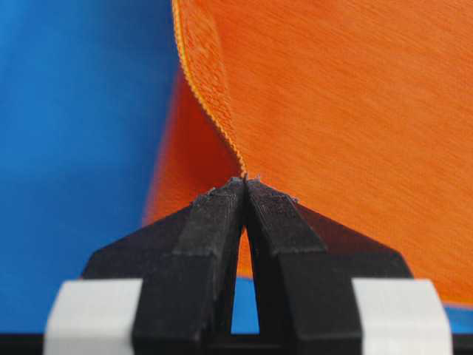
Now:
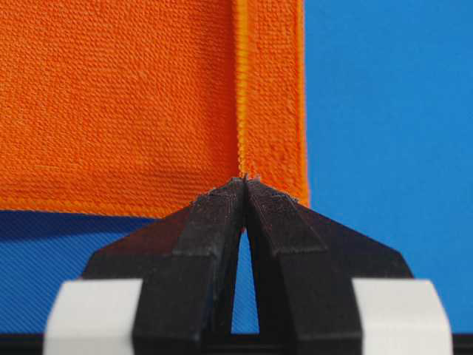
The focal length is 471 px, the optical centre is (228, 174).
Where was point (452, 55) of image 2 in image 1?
out of view
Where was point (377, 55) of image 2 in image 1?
out of view
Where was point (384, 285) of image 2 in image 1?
on the gripper
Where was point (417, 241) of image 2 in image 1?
out of view
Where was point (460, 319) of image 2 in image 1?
out of view
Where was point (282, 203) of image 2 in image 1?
on the gripper
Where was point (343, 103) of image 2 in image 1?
out of view
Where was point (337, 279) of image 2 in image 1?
on the gripper
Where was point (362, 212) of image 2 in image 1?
out of view
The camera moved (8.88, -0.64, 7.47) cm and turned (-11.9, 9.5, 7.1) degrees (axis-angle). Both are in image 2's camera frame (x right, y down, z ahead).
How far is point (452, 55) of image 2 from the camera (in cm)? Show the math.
In image 1: out of view, so can't triangulate
Depth by eye ≈ 21.4 cm
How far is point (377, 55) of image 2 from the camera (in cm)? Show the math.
In image 1: out of view, so can't triangulate
Depth by eye ≈ 20.7 cm
